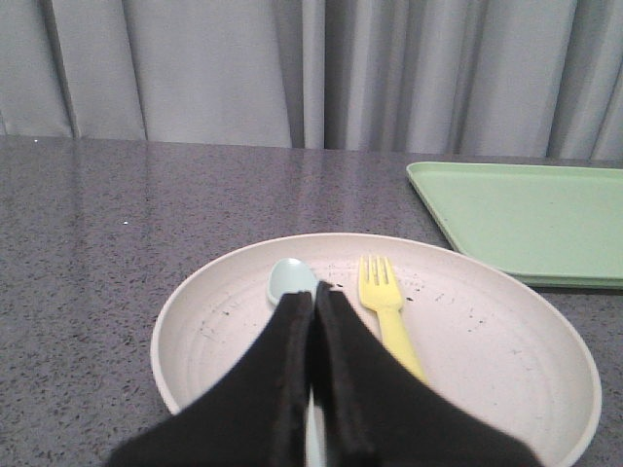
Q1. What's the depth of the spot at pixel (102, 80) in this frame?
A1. 0.609m.

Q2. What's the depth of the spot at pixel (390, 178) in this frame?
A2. 0.540m.

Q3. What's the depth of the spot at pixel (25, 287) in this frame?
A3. 0.298m.

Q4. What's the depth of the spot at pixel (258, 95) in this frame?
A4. 0.624m.

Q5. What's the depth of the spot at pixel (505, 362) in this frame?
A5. 0.246m.

